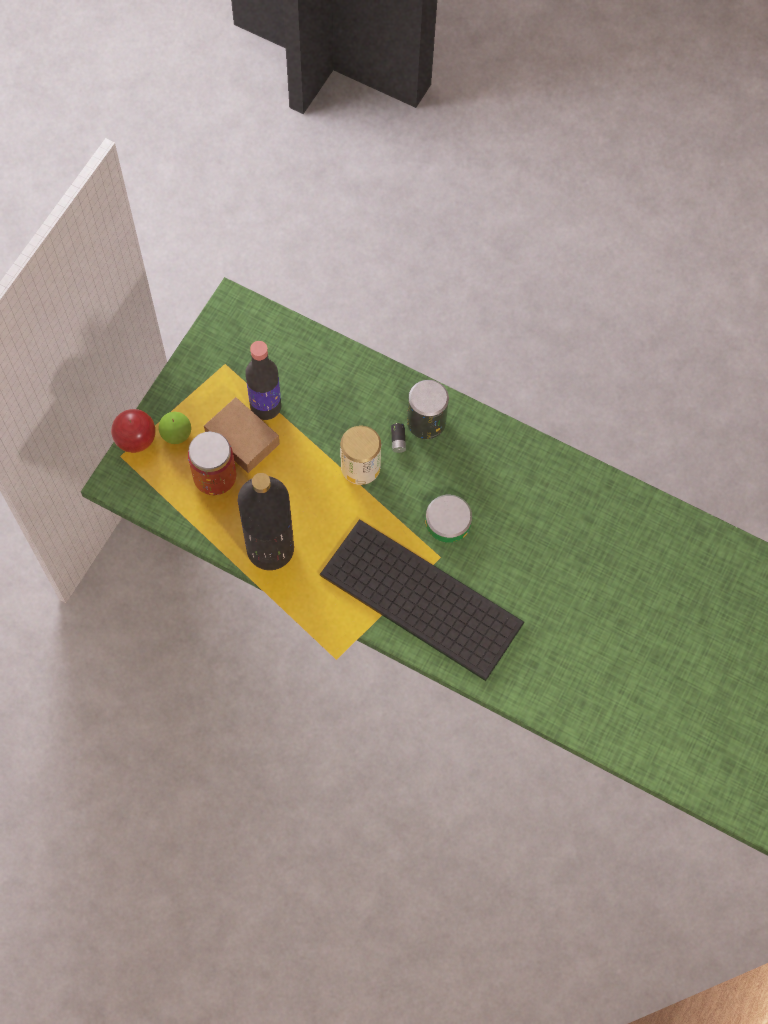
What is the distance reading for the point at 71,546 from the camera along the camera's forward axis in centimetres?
362.1

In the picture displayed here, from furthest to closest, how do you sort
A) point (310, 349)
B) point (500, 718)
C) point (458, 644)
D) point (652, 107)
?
point (652, 107) → point (500, 718) → point (310, 349) → point (458, 644)

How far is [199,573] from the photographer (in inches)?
149.91

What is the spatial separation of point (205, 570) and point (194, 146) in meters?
1.247

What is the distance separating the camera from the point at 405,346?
4055mm

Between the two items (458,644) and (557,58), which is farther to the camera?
(557,58)

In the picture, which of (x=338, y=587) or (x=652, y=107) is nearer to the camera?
(x=338, y=587)

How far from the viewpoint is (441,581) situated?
281.2 cm

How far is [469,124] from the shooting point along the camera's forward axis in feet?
14.181

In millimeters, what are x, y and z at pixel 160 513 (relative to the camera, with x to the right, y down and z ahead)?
(-414, 3, 2871)

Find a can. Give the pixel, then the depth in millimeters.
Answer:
[427, 409], 2839 millimeters

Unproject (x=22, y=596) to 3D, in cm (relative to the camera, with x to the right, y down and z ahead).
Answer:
(-88.1, 20.6, 377.7)

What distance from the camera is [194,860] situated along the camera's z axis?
3.545 m

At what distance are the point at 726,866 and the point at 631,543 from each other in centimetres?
108.0

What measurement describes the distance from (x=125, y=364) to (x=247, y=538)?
0.835 meters

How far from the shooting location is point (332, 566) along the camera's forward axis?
2819mm

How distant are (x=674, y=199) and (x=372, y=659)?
155.0 centimetres

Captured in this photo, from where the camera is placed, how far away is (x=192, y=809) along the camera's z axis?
3589mm
